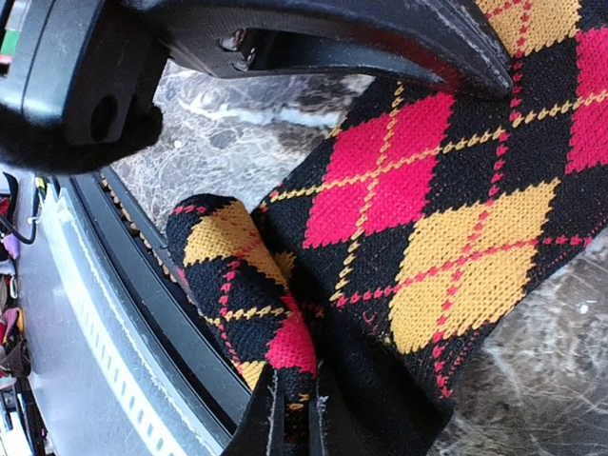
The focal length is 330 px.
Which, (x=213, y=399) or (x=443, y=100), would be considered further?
(x=213, y=399)

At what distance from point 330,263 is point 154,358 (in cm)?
11.6

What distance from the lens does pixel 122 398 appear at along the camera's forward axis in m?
0.168

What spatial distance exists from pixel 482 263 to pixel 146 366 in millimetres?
166

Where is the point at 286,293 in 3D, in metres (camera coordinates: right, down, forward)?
(-0.005, 0.019, 0.092)

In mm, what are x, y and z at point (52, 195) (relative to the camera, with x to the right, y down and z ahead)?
(-263, -34, 270)

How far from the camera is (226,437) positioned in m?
0.120

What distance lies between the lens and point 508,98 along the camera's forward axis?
0.070m

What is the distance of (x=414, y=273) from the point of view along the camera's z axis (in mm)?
82

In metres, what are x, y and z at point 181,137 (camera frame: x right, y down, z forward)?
(-0.060, -0.045, 0.148)

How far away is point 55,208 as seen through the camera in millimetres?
261

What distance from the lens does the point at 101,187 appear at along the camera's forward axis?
0.201 meters

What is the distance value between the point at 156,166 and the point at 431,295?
14.6 centimetres

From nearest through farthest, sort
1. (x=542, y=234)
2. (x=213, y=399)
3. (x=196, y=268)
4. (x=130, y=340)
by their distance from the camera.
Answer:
(x=542, y=234)
(x=196, y=268)
(x=213, y=399)
(x=130, y=340)

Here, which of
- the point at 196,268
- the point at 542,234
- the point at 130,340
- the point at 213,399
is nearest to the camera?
the point at 542,234

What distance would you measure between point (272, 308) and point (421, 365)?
43mm

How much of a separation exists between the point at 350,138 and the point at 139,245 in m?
0.134

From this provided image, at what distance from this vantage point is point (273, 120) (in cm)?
11.7

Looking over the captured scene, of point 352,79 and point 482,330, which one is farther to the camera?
point 352,79

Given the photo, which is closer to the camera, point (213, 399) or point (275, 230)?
point (275, 230)

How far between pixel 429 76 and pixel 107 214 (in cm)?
20.4

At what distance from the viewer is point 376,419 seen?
82 millimetres

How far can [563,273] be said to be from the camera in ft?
0.212
